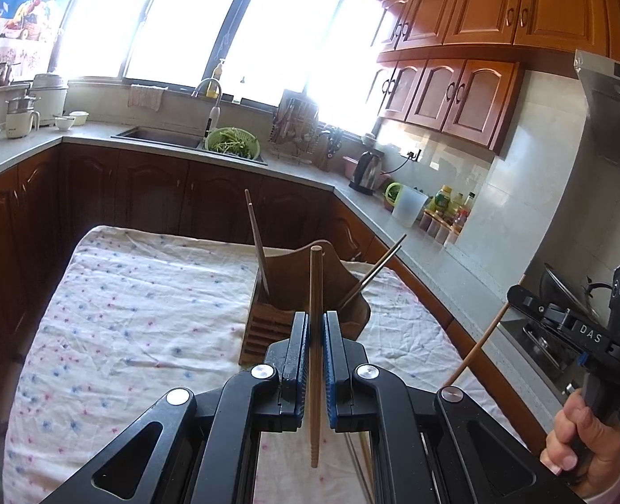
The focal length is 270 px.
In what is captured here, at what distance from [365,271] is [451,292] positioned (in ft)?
0.849

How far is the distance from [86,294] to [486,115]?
4.318ft

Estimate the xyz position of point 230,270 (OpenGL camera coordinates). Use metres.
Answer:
(-0.157, -0.037, -0.527)

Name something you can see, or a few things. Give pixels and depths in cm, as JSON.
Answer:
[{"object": "wooden holder", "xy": [298, 299], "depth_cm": 36.9}, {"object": "cloth-covered bench", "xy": [138, 313], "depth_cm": 34.9}]

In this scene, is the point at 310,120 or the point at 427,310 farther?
the point at 310,120

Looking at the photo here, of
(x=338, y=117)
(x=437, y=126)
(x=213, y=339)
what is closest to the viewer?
(x=213, y=339)

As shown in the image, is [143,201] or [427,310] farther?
[143,201]

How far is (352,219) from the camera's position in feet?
3.806

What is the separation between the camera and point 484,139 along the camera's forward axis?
2.760 feet

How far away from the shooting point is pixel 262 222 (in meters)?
1.347

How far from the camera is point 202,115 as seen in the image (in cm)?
142.6

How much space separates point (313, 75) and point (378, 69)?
0.461m

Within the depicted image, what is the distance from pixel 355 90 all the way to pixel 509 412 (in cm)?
205.9

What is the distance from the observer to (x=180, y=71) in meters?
1.394

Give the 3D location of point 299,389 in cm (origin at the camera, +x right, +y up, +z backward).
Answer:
(-0.3, -3.9, -7.1)

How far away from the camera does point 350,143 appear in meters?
1.782

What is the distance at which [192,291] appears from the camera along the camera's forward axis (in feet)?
1.444

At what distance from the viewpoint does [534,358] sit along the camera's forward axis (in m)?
0.470
